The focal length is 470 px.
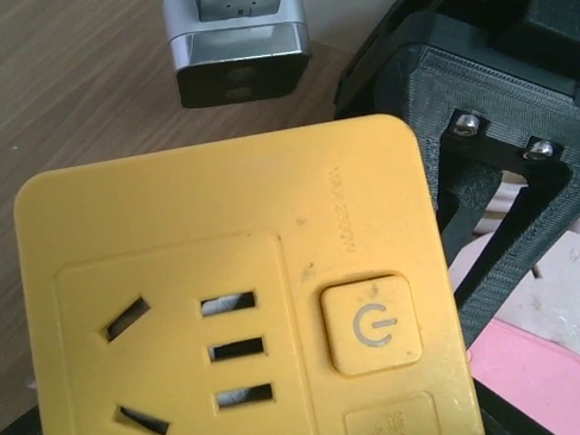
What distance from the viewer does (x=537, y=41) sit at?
111 mm

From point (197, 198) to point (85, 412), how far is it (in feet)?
0.108

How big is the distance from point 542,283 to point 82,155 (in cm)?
19.7

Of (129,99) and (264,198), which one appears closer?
(264,198)

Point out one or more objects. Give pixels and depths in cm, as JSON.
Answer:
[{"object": "white-and-grey adapter", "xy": [236, 44], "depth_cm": 13.2}]

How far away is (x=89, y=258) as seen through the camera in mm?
64

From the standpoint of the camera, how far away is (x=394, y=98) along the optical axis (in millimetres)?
115

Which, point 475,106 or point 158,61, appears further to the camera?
point 158,61

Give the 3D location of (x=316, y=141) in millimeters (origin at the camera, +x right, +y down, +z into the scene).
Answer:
(4, -11, 70)

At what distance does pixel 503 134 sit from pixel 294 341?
8.4 cm

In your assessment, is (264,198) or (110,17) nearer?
(264,198)

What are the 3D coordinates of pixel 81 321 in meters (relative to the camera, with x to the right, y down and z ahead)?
(-0.029, 0.014, 0.063)

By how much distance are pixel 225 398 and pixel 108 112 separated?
184 mm

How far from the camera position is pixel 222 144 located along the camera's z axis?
0.069m

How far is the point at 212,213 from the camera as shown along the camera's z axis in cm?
6.6

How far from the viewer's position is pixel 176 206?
6.6cm

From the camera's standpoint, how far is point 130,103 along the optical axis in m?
0.217

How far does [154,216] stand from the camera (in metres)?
0.066
